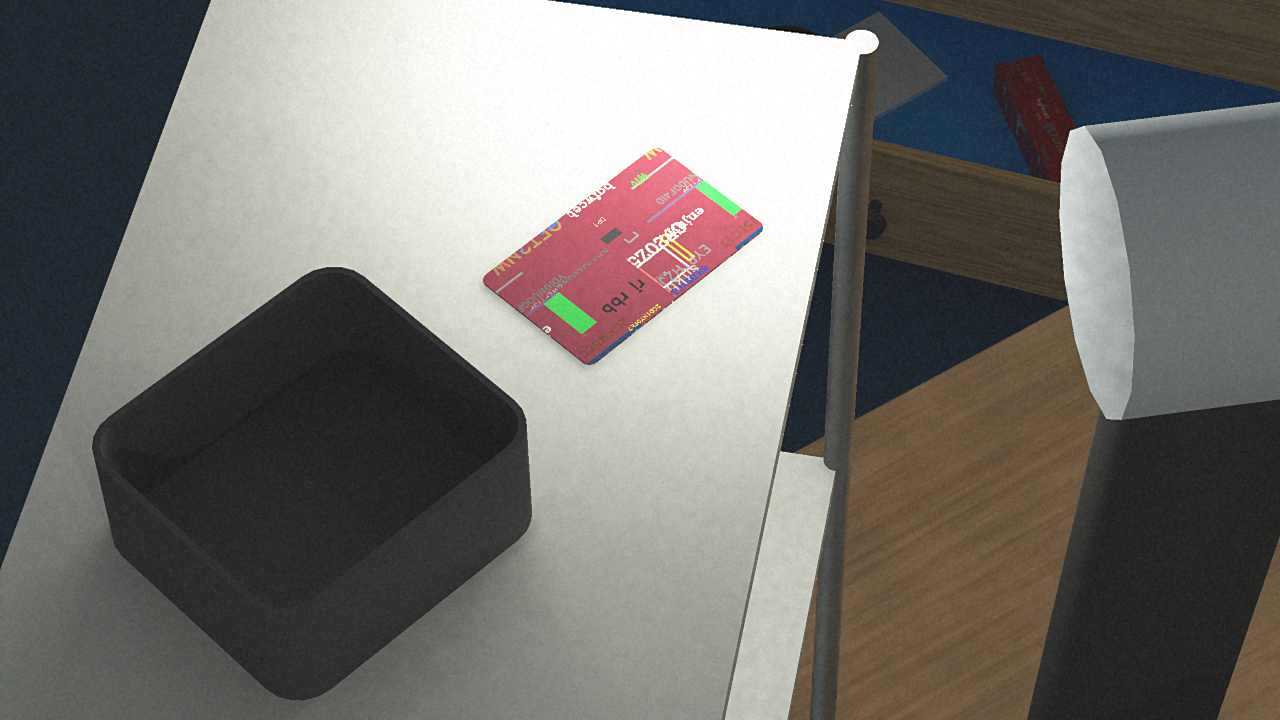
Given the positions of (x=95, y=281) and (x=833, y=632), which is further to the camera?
(x=95, y=281)

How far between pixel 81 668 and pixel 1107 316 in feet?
1.11

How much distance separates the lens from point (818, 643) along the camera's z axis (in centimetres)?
154.2

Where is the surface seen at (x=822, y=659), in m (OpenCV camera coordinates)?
(0.083, 0.136, 1.550)

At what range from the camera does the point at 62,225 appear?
3.00 metres

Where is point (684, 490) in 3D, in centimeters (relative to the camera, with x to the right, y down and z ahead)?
(1.5, 4.3, 111.5)

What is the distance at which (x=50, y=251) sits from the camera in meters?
2.98

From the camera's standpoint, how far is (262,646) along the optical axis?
104.9 cm

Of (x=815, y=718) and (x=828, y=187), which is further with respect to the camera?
(x=815, y=718)

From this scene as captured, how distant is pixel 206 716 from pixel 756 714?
35.0 centimetres

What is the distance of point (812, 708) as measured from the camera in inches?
62.51

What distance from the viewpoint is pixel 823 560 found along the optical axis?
1.49m

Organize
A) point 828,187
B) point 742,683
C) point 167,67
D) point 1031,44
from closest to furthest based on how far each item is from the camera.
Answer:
point 828,187 < point 742,683 < point 1031,44 < point 167,67

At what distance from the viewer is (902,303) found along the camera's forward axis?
2.94 metres

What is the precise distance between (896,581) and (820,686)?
16.4 cm

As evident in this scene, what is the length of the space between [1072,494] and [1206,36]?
1.01 meters

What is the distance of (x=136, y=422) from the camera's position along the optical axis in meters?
1.08
